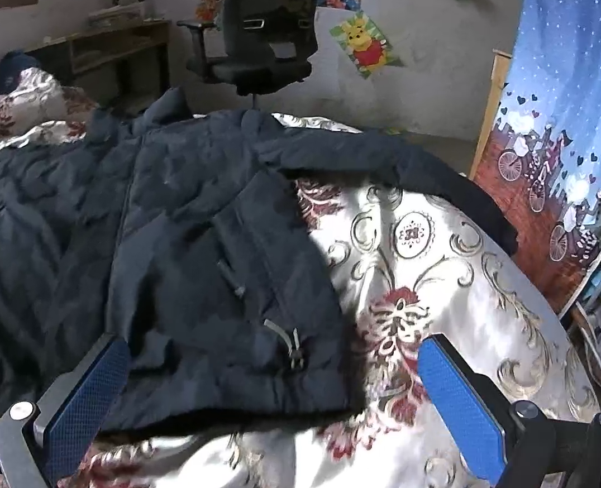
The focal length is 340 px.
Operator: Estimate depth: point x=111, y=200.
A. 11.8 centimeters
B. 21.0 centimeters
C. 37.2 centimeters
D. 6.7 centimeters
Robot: C.
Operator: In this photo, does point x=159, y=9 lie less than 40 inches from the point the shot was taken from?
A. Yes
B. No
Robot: B.
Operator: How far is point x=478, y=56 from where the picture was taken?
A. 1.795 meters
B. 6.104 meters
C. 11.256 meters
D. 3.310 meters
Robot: A.
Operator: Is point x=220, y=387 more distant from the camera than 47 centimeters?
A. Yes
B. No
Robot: B.
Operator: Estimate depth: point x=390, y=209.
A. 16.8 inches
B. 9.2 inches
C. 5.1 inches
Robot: A.
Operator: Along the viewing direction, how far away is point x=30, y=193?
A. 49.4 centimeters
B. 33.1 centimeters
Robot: B.
